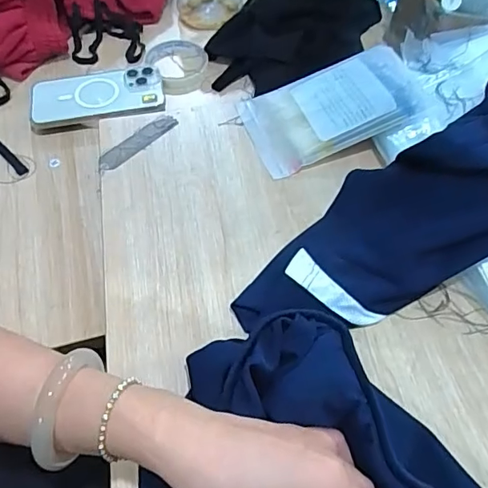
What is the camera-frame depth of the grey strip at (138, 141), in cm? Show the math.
Opposite edges: (98, 169), (174, 117)
Actual size across the line of sight ~ 10.0 cm
Size in the image = sqrt((174 - 98)**2 + (169 - 117)**2) = 92 px
Focal length ~ 490 px
Distance from the camera = focal length * actual size / size in the image = 490 * 10.0 / 92 = 53.3 cm
